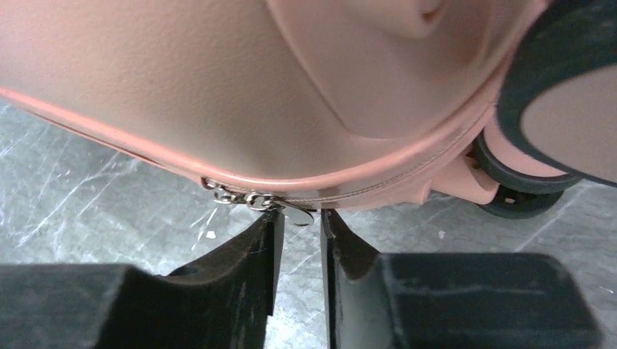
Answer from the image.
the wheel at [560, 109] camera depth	44 mm
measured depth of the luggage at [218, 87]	60 mm
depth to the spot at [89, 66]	64 mm
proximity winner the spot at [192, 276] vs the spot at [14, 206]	The spot at [192, 276]
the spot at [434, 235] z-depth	206 mm
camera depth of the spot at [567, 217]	185 mm
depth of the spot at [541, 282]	32 mm
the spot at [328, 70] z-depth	52 mm
